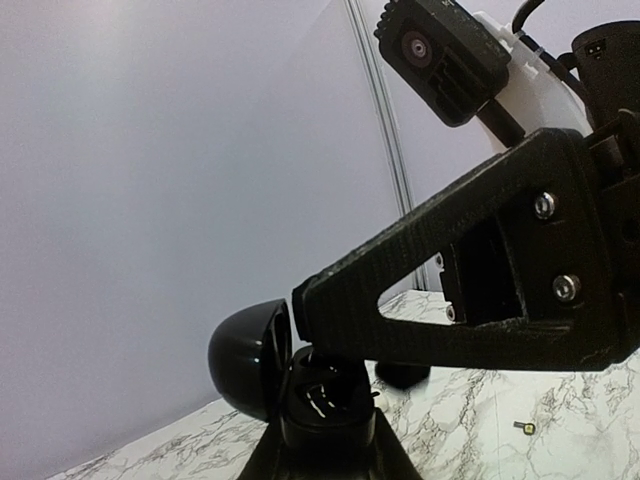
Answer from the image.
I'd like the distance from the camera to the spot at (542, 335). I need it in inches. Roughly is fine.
Around 3 in.
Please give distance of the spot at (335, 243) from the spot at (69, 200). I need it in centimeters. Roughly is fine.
Around 56 cm.
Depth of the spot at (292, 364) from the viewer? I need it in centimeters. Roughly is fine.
Around 9 cm.
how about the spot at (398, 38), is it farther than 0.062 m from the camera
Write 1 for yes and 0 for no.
1
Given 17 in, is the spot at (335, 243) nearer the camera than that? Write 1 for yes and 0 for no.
0
